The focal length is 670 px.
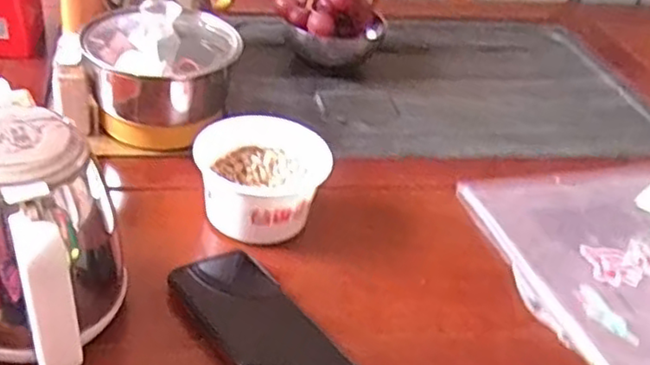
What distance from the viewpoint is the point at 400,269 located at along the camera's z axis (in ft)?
1.95

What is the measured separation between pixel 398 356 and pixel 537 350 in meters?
0.11

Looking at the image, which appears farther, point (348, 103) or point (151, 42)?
point (348, 103)

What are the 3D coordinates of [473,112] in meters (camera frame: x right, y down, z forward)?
(0.175, -0.083, 0.853)

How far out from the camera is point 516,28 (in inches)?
43.52

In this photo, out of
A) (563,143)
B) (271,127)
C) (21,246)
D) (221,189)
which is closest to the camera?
(21,246)

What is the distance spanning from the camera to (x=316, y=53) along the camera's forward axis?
886 millimetres

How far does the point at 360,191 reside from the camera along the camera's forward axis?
668 millimetres

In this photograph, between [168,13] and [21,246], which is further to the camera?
[168,13]

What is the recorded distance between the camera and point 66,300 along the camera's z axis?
381mm

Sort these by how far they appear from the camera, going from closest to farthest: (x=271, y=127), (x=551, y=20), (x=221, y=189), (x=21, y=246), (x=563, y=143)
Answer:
(x=21, y=246), (x=221, y=189), (x=271, y=127), (x=563, y=143), (x=551, y=20)

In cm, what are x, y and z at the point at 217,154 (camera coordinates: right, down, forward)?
(-10.1, -2.6, 61.8)

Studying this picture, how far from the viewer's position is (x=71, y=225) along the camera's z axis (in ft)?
1.41

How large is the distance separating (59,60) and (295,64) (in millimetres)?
356

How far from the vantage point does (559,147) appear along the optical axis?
31.54 inches

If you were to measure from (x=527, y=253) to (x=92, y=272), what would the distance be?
38.0 centimetres

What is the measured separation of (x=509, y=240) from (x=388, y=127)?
219mm

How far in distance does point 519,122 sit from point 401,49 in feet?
0.73

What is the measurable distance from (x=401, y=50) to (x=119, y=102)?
459 millimetres

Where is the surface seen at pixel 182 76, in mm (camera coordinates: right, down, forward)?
(-139, -103, 650)

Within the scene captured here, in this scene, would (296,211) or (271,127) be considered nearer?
(296,211)

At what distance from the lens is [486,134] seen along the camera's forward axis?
809 millimetres

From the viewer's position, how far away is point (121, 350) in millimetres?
477
